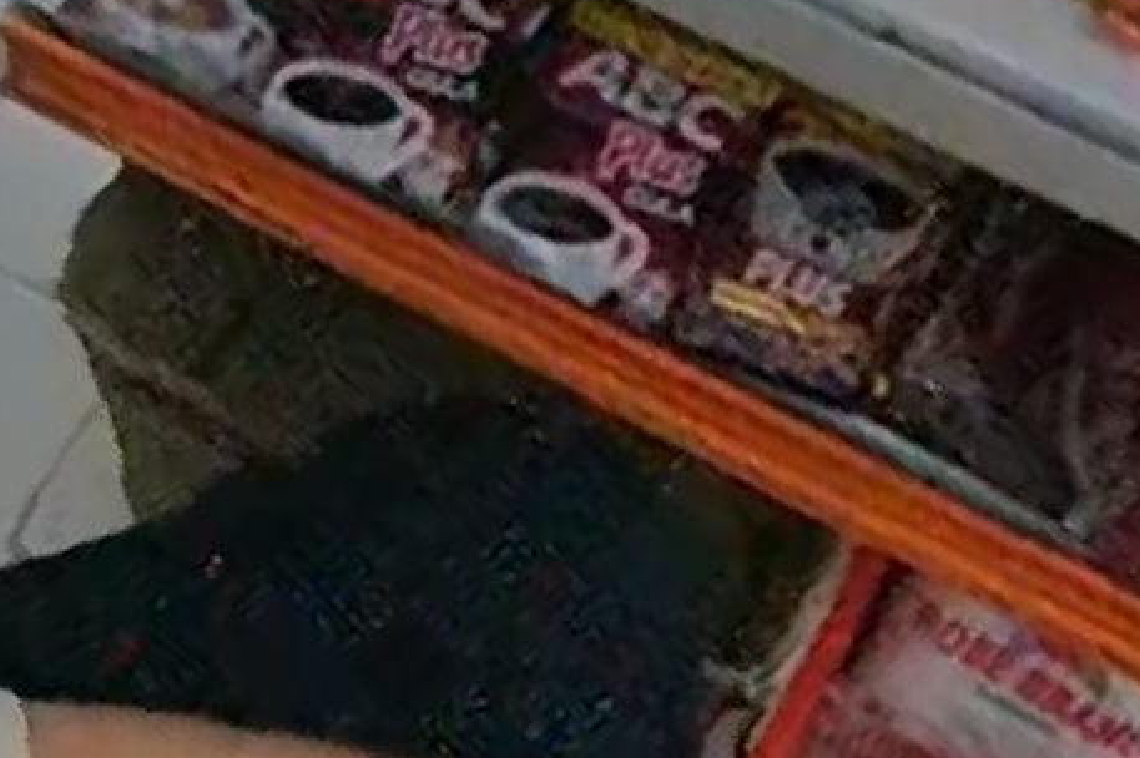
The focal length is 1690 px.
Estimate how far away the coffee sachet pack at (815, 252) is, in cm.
57.8
